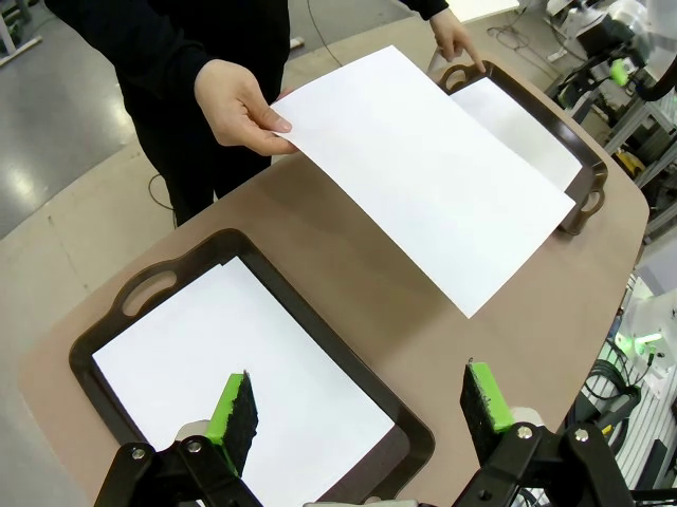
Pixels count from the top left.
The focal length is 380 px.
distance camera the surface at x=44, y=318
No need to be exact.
1201 mm

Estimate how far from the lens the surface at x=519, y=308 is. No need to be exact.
550 mm

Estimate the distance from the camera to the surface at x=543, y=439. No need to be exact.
93 mm

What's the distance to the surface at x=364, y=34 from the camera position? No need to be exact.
2151 mm

